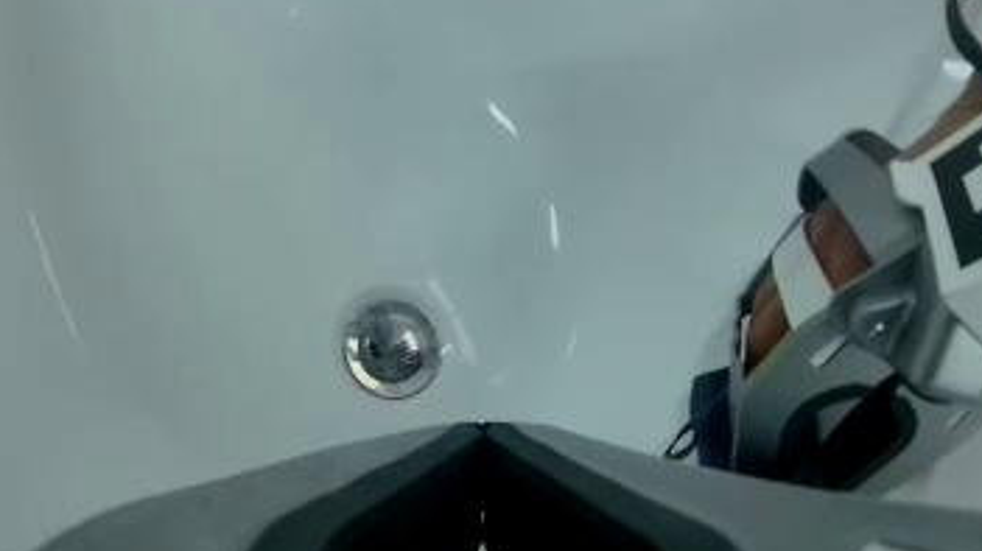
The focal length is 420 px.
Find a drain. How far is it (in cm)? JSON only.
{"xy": [387, 342], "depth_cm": 29.1}
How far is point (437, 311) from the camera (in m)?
0.309
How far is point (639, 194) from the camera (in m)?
0.319
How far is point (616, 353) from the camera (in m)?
0.301
